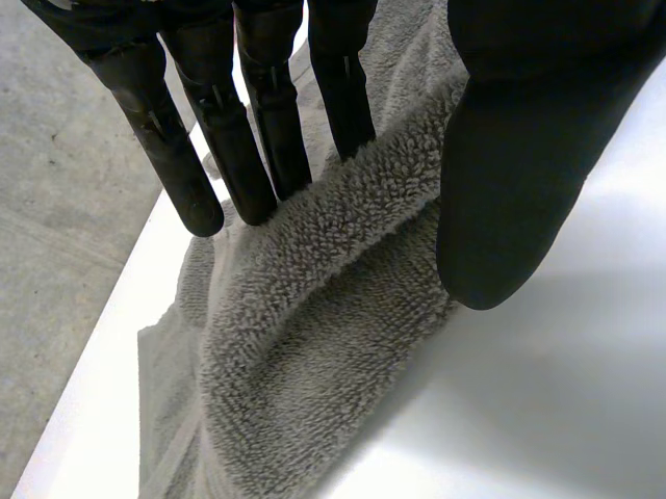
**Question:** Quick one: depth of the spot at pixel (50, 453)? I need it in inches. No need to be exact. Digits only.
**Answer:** 19

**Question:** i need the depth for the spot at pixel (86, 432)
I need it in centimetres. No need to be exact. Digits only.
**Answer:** 44

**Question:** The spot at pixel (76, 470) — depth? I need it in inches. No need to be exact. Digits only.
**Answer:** 16

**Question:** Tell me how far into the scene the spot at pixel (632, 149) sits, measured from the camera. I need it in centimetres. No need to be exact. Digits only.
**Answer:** 21

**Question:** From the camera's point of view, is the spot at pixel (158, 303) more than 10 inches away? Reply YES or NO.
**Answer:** YES

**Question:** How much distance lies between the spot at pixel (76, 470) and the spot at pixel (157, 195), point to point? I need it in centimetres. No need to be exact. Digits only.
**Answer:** 42

